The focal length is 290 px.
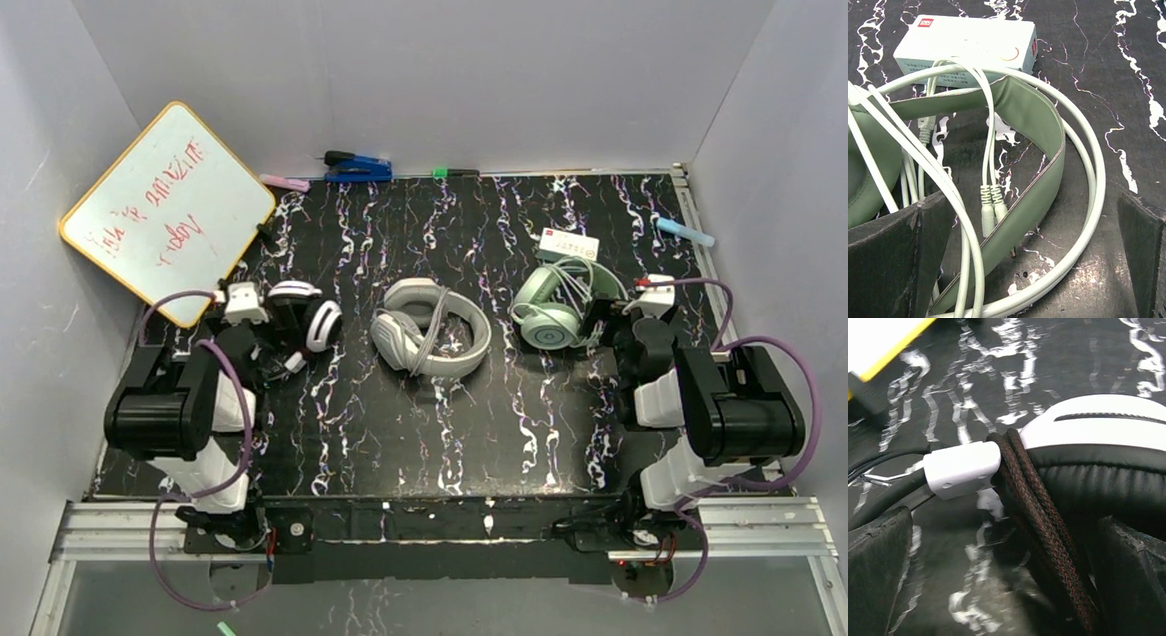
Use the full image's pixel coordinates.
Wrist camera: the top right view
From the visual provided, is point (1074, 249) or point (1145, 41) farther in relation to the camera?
point (1145, 41)

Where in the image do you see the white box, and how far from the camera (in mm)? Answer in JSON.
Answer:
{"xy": [967, 50], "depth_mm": 244}

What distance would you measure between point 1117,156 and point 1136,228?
0.106 m

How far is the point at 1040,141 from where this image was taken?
217 millimetres

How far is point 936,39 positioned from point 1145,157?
20.0cm

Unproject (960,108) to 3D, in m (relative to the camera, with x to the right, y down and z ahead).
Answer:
(-0.034, -0.038, 0.224)

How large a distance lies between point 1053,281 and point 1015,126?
12.0cm

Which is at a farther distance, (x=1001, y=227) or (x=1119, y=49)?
(x=1119, y=49)

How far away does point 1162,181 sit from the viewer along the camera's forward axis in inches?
7.53

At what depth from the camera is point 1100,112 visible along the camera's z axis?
0.753ft

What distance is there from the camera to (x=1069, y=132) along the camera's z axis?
0.718 ft

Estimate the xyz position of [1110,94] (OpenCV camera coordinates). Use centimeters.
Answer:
(8.9, -5.5, 23.7)

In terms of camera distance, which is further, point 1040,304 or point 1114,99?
point 1114,99

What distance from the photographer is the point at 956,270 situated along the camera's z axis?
0.192 meters

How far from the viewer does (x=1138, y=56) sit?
25.2 centimetres

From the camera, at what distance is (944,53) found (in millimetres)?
247

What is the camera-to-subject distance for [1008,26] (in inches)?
9.90

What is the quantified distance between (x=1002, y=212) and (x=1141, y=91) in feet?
0.507
